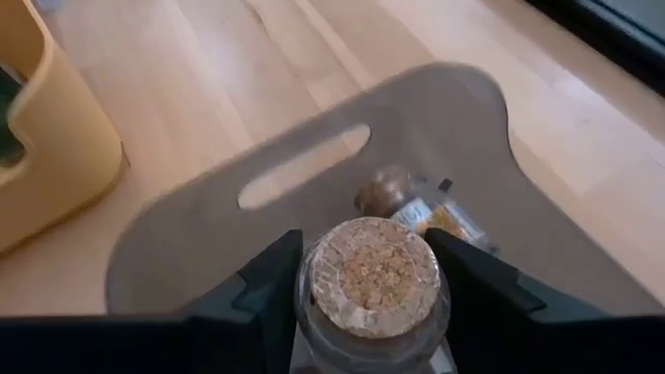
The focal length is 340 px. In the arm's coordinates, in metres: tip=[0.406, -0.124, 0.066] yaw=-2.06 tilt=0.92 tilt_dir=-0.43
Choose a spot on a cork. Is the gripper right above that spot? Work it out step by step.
Cork: at (376, 277)
Spot straight below the gripper: (361, 297)
Offset right in the picture ≈ 0.001 m
Offset up in the picture ≈ -0.020 m (as if seen from straight overhead; perspective puts the point's pixel above the landing spot)
Picture right, in the arm's axes = (cos(yaw), sin(yaw)) = (cos(-2.06), sin(-2.06)) = (-0.470, -0.883)
Picture up, in the arm's axes = (-sin(yaw), cos(yaw)) = (0.883, -0.470)
Move = offset right · picture right + offset up · picture up = 0.001 · (-0.470, -0.883) + (-0.020) · (0.883, -0.470) = (-0.018, 0.009) m
Target = tip + move = (0.406, -0.124) + (-0.018, 0.009) = (0.388, -0.115) m
Distance to move = √((-0.018)² + 0.009²) = 0.02012 m
Lined up (within 0.02 m)? 0.02012 ≥ 0.02, so no
